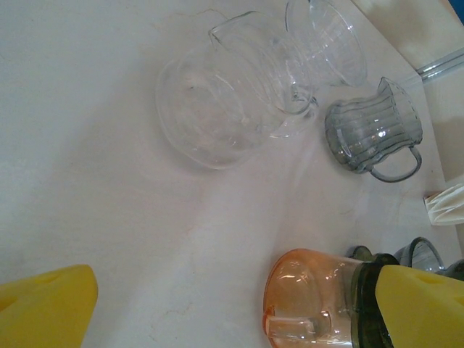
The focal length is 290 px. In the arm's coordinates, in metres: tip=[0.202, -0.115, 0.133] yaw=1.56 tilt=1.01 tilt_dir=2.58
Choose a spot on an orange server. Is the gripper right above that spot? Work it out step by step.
Orange server: pixel (308, 301)
Going straight down, the gripper lands at: (115, 279)
Gap right in the image ≈ 0.130 m
Gap up in the image ≈ -0.018 m
Image right, in the arm's axes = (cos(yaw), sin(yaw)) = (cos(1.56), sin(1.56)) = (0.011, 1.000)
Image up, in the arm's axes = (-sin(yaw), cos(yaw)) = (-1.000, 0.011)
Move = gap right × image right + gap up × image up = 0.130 × (0.011, 1.000) + (-0.018) × (-1.000, 0.011) = (0.019, 0.130) m
Target = tip + move = (0.202, -0.115) + (0.019, 0.130) = (0.221, 0.015) m
Distance to move = √(0.019² + 0.130²) = 0.131 m
Lined up (within 0.02 m)? 0.131 ≥ 0.02, so no
